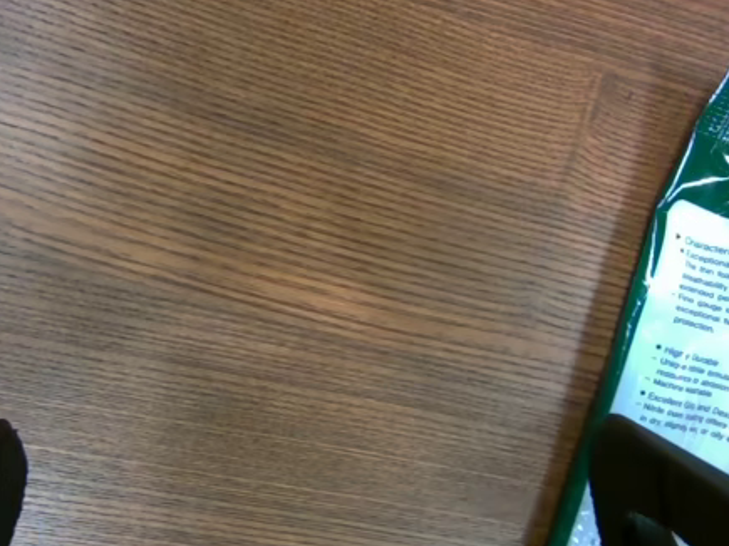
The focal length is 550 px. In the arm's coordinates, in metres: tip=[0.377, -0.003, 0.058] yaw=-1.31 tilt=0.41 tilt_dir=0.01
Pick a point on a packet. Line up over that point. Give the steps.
Packet: pixel (726, 365)
Spot straight below the gripper: (278, 355)
Gap right in the image ≈ 0.146 m
Gap up in the image ≈ -0.005 m
Image right, in the arm's axes = (cos(yaw), sin(yaw)) = (cos(-1.31), sin(-1.31)) = (0.258, -0.966)
Image up, in the arm's axes = (-sin(yaw), cos(yaw)) = (0.966, 0.258)
Move = gap right × image right + gap up × image up = 0.146 × (0.258, -0.966) + (-0.005) × (0.966, 0.258) = (0.033, -0.142) m
Target = tip + move = (0.377, -0.003) + (0.033, -0.142) = (0.410, -0.145) m
Length of the move = √(0.033² + (-0.142)²) = 0.146 m
Lined up before moving (within 0.02 m)? 0.146 ≥ 0.02, so no
